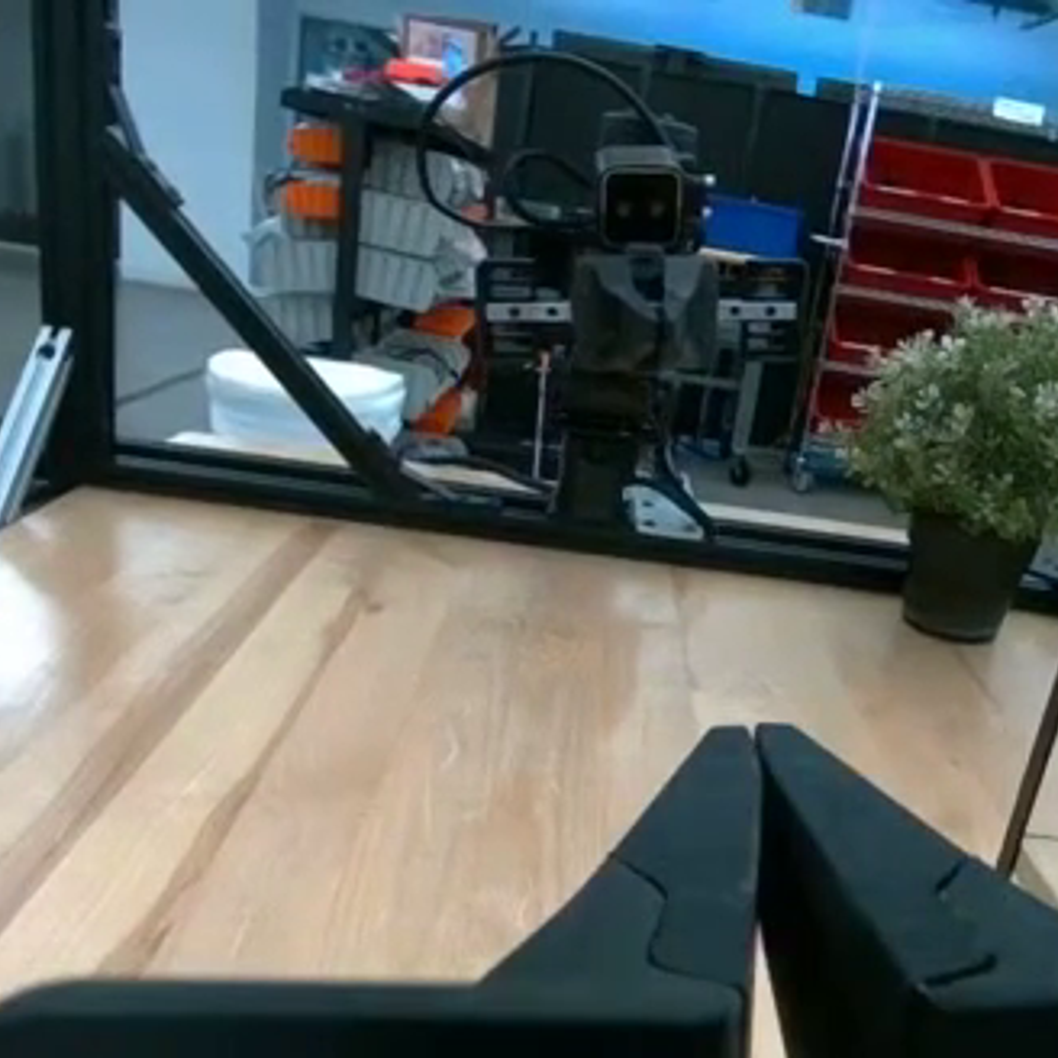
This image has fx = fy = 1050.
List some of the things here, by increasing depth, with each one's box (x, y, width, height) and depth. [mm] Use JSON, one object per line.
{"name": "white bucket", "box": [203, 348, 203, 100], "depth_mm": 2393}
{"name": "red plastic bin", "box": [858, 139, 139, 84], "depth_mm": 4591}
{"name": "red toolbox", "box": [842, 229, 132, 74], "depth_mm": 4715}

